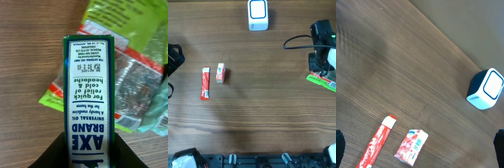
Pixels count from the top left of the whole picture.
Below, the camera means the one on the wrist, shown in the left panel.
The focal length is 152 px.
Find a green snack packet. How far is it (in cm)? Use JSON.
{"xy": [137, 60], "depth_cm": 17.2}
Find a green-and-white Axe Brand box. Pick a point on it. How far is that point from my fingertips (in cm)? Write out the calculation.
Where the fingertips would meet: pixel (89, 139), depth ≈ 9.5 cm
Green-and-white Axe Brand box: pixel (88, 88), depth ≈ 7.7 cm
Ahead = object depth - fingertip depth = 7.7 - 9.5 = -1.8 cm
Right of the fingertips ≈ 0.0 cm
Down from the fingertips ≈ -3.2 cm
Distance = sqrt(ahead^2 + right^2 + down^2) = sqrt((-1.8)^2 + 0.0^2 + (-3.2)^2) = 3.7 cm
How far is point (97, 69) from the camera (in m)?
0.078
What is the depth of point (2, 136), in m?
0.187
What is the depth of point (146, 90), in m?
0.192
